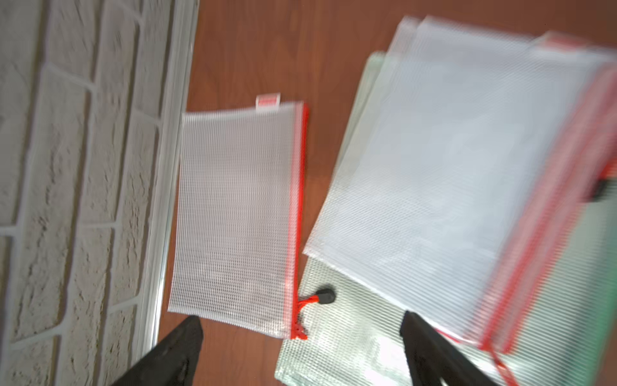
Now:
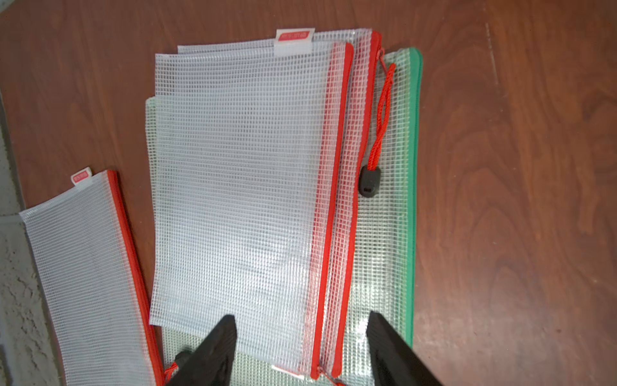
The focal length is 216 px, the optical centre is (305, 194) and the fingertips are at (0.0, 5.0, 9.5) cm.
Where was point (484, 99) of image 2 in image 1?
out of view
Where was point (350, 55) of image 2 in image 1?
[616, 79]
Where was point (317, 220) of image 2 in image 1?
[525, 210]
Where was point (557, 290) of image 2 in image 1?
out of view
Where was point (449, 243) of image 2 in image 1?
out of view
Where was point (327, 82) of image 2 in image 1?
[582, 95]
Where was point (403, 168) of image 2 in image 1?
out of view
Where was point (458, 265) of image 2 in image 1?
out of view
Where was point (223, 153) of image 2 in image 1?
[438, 127]
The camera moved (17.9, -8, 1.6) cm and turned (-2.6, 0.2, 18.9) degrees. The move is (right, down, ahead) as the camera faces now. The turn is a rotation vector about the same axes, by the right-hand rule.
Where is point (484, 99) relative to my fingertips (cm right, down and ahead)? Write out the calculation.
Match in image 1: out of view, so can't triangulate
Depth by eye ≈ 14.1 cm
Right of the camera ≈ 11.7 cm
Down from the camera ≈ -5.9 cm
From the fingertips = (right, down, depth) - fingertips = (11.7, -5.9, 14.1) - (0.0, 5.0, 9.5) = (11.7, -10.9, 4.6) cm
Is that point where the fingertips would close? no
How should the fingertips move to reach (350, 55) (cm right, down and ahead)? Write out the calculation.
Match in image 1: (616, 79)
Lens distortion: small
With the camera's turn undone = (616, 79) rotated by (2.6, -0.2, -18.9) degrees = (568, -32)
Shift in x = 568 - 350 = 218 px
Pixels from centre = 568 - 305 = 263 px
Depth = (focal length · move right - pixels from centre · move ahead) / shift = (216 · 17.9 - 263 · 1.6) / 218 = (3866.4 - 420.8) / 218 = 3445.6 / 218 = 15.8 cm
Right of the camera ≈ 3.3 cm
Down from the camera ≈ -9.5 cm
From the fingertips = (right, down, depth) - fingertips = (3.3, -9.5, 15.8) - (0.0, 5.0, 9.5) = (3.3, -14.5, 6.3) cm
Is that point where the fingertips would close? no
